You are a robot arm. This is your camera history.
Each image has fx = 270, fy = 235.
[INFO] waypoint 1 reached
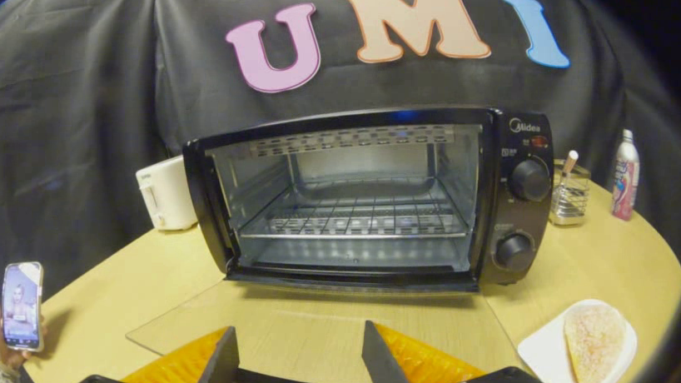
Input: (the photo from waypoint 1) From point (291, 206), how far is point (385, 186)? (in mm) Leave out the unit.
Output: 160
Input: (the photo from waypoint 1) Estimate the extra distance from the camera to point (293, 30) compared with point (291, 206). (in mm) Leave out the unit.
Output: 229
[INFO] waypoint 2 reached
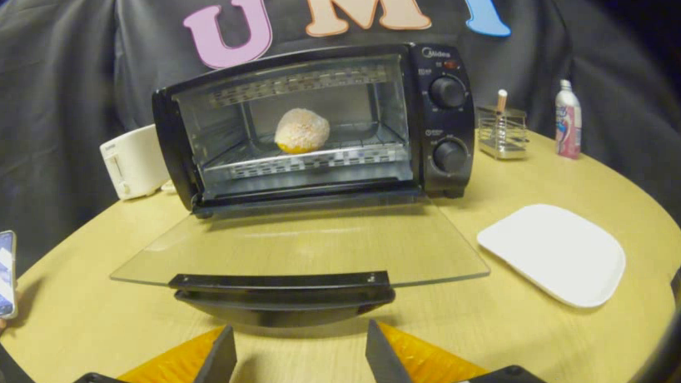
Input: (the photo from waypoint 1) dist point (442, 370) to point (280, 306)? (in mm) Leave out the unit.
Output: 222
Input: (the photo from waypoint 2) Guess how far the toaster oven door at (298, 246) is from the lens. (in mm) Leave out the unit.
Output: 258
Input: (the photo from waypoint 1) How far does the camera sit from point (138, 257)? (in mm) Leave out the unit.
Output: 418
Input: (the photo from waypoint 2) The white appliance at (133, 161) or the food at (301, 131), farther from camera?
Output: white appliance
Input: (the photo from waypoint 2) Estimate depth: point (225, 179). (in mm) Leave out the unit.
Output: 333
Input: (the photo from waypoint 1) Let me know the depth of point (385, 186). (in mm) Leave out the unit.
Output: 457
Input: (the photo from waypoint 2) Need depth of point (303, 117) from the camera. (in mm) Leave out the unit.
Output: 301
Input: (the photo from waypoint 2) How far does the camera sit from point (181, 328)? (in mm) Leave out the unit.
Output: 160
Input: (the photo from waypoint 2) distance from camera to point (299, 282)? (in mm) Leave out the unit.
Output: 136
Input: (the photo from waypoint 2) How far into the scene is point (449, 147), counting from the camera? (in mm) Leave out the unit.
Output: 269
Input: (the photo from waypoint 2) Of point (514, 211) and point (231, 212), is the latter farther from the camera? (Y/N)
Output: Y
